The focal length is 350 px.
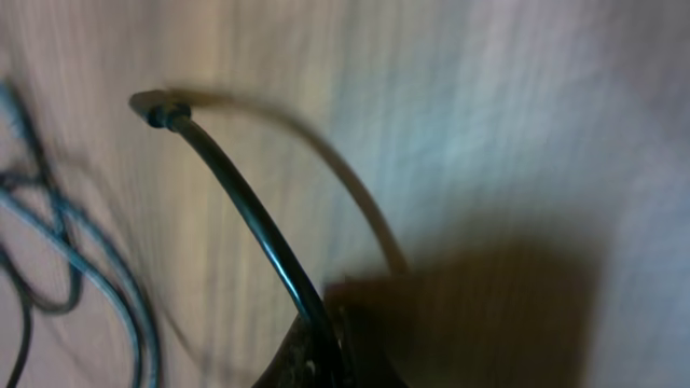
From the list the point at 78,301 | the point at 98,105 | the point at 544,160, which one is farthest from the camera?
the point at 78,301

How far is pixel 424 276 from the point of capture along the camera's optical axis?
0.080 metres

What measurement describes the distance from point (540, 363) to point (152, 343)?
15.0 cm

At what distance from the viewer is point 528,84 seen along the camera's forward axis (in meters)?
0.060

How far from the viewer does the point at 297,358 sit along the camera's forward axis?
6.4 centimetres

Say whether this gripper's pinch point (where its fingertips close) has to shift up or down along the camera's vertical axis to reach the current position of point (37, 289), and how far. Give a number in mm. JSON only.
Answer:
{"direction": "down", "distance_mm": 22}

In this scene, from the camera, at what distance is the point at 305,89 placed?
8.2 cm

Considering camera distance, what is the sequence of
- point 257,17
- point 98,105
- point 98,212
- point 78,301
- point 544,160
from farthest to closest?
point 78,301 > point 98,212 > point 98,105 > point 257,17 > point 544,160

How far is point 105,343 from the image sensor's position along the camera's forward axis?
0.176 meters

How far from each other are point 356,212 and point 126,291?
0.124m

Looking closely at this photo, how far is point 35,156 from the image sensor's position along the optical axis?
0.530 feet

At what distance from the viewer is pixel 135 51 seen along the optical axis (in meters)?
0.109

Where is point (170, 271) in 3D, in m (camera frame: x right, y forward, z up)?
(-0.064, 0.130, -0.029)

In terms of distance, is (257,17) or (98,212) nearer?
(257,17)

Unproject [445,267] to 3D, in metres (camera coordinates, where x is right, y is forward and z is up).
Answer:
(0.023, 0.077, -0.017)

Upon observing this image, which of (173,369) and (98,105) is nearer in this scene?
(98,105)

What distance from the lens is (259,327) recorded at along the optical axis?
113mm

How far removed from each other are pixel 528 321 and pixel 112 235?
15.3 cm

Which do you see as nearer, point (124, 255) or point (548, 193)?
point (548, 193)

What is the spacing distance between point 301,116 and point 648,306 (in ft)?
0.255

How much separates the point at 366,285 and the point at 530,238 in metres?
0.040

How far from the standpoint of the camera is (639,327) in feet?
0.201

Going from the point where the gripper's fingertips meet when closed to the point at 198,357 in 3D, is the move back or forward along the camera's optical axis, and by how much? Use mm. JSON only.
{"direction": "forward", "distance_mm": 41}

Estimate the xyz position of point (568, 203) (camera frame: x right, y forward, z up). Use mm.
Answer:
(40, 62, -2)

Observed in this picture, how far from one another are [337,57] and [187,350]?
127 mm

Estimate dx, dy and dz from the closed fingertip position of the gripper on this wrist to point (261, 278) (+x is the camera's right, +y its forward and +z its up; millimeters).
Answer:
(-24, 12, 8)

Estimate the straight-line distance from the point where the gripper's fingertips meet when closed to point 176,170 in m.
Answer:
0.071
